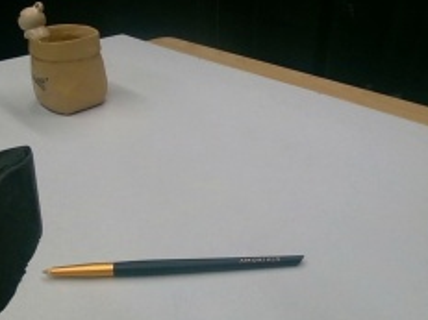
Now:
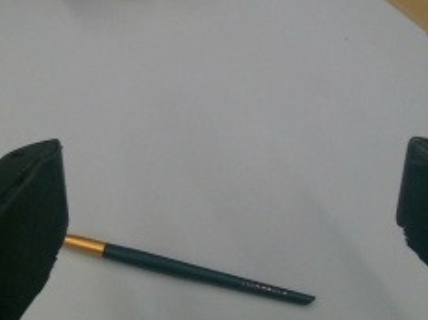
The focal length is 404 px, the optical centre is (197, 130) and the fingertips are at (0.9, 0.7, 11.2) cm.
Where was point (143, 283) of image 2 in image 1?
[154, 286]
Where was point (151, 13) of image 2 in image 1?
[104, 122]
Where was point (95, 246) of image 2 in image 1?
[105, 267]
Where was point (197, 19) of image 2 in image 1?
[144, 118]
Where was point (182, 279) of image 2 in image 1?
[185, 274]
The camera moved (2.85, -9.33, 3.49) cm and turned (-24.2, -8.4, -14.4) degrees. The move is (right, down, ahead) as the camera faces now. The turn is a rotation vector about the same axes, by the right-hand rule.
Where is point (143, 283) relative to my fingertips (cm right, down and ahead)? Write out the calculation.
In image 1: (154, 286)
Lens distortion: small
Corrected for the turn = (154, 286) rotated by (24.2, 8.4, 14.4) degrees = (200, 102)
Shift in y = 102 − 283 = -181 px
Pixels from centre = 102 − 130 = -28 px
Depth = (focal length × move down − pixels from centre × move ahead) / shift = (404 × (-9.33) − (-28) × 3.49) / (-181) = (-3769.32 − (-97.72)) / (-181) = -3671.6 / (-181) = 20.3 cm
Right of the camera = (x − centre x) × depth / focal length = (143 − 197) × 20.3 / 404 = -2.7 cm
Down from the camera = (y − centre y) × depth / focal length = (283 − 130) × 20.3 / 404 = 7.7 cm
From the fingertips = (right, down, depth) − fingertips = (-2.7, 7.7, 20.3) − (0.9, 0.7, 11.2) = (-3.6, 7.0, 9.1) cm
Between the fingers? no
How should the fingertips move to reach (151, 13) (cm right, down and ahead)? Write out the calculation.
In image 1: (104, 122)
Lens distortion: small
Corrected for the turn = (104, 122) rotated by (24.2, 8.4, 14.4) degrees = (186, -76)
Shift in y = -76 − 13 = -89 px
Pixels from centre = -76 − 130 = -206 px
Depth = (focal length × move down − pixels from centre × move ahead) / shift = (404 × (-9.33) − (-206) × 3.49) / (-89) = (-3769.32 − (-718.94)) / (-89) = -3050.38 / (-89) = 34.3 cm
Right of the camera = (x − centre x) × depth / focal length = (151 − 197) × 34.3 / 404 = -3.9 cm
Down from the camera = (y − centre y) × depth / focal length = (13 − 130) × 34.3 / 404 = -9.9 cm
From the fingertips = (right, down, depth) − fingertips = (-3.9, -9.9, 34.3) − (0.9, 0.7, 11.2) = (-4.8, -10.6, 23.1) cm
Between the fingers? no
